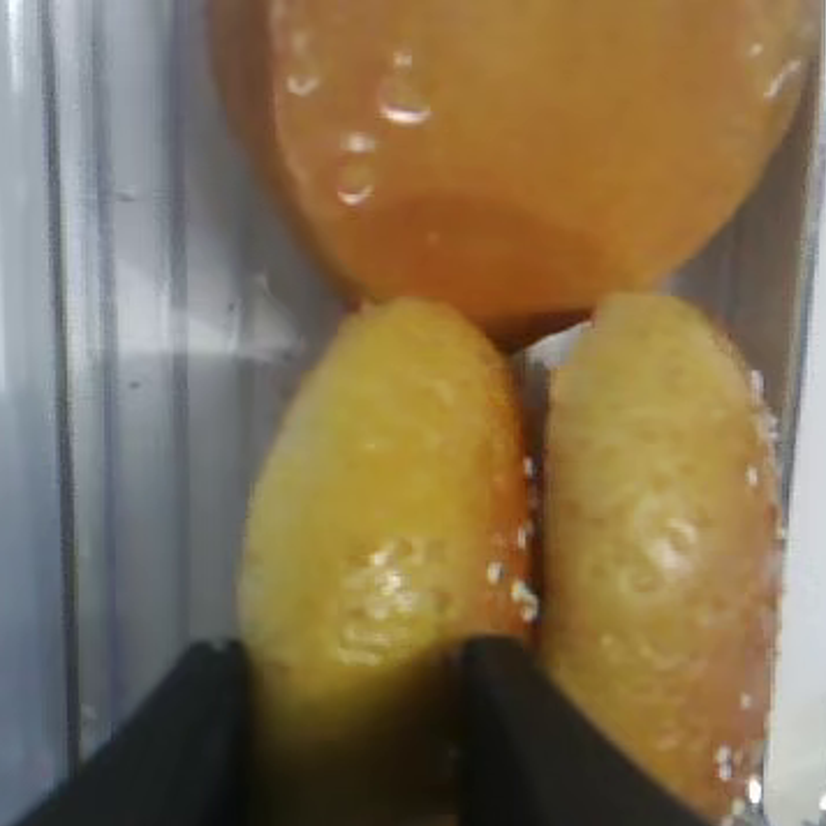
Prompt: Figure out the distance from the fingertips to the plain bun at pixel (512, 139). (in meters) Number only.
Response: 0.092

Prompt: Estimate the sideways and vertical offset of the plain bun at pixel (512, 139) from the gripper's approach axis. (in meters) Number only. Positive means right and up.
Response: 0.024, 0.059

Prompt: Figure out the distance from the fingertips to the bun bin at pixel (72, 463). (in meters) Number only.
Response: 0.078

